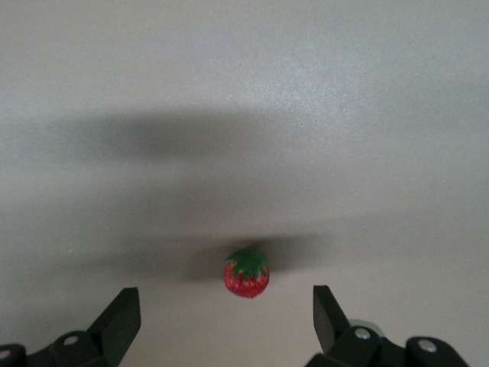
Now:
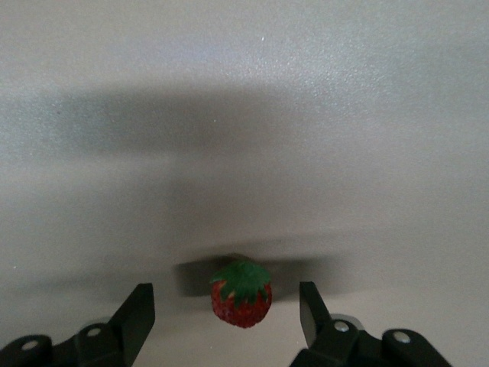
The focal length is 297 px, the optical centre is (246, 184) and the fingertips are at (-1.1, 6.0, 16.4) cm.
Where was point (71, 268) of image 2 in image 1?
[95, 253]
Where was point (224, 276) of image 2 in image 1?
[234, 258]
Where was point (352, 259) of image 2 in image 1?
[340, 238]
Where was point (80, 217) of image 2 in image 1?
[100, 213]
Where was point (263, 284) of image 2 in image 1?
[264, 265]
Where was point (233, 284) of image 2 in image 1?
[241, 264]
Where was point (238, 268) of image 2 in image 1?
[245, 254]
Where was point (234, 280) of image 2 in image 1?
[242, 261]
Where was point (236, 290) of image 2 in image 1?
[243, 268]
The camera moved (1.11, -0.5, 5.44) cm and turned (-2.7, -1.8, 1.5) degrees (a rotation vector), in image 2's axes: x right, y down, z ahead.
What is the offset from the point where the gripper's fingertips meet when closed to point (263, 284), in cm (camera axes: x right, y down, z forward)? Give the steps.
Match in image 1: (264, 265)
Lens distortion: small
Corrected for the turn = (264, 265) rotated by (2.7, 1.8, -1.5) degrees = (275, 250)
Disparity in y = 250 - 284 = -34 px
Pixels from centre = 250 - 184 = 66 px
Depth = (focal length * move down - pixels from centre * move ahead) / disparity = (297 * (-0.5) - 66 * 5.44) / (-34) = (-148.5 - 359.04) / (-34) = -507.54 / (-34) = 14.9 cm
Right of the camera = (x - centre x) * depth / focal length = (263 - 246) * 14.9 / 297 = 0.9 cm
Down from the camera = (y - centre y) * depth / focal length = (284 - 184) * 14.9 / 297 = 5.0 cm
Offset = (right, down, depth) - fingertips = (0.9, 5.0, 14.9) - (-1.1, 6.0, 16.4) = (2.0, -1.0, -1.5) cm
Would closing now pinch that exact spot? maybe
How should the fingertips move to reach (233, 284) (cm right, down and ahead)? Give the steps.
Match in image 1: (241, 264)
Lens distortion: small
Corrected for the turn = (241, 264) rotated by (2.7, 1.8, -1.5) degrees = (252, 249)
Disparity in y = 249 - 284 = -35 px
Pixels from centre = 249 - 184 = 65 px
Depth = (focal length * move down - pixels from centre * move ahead) / disparity = (297 * (-0.5) - 65 * 5.44) / (-35) = (-148.5 - 353.6) / (-35) = -502.1 / (-35) = 14.3 cm
Right of the camera = (x - centre x) * depth / focal length = (233 - 246) * 14.3 / 297 = -0.6 cm
Down from the camera = (y - centre y) * depth / focal length = (284 - 184) * 14.3 / 297 = 4.8 cm
Offset = (right, down, depth) - fingertips = (-0.6, 4.8, 14.3) - (-1.1, 6.0, 16.4) = (0.5, -1.2, -2.1) cm
Would closing now pinch that exact spot? maybe
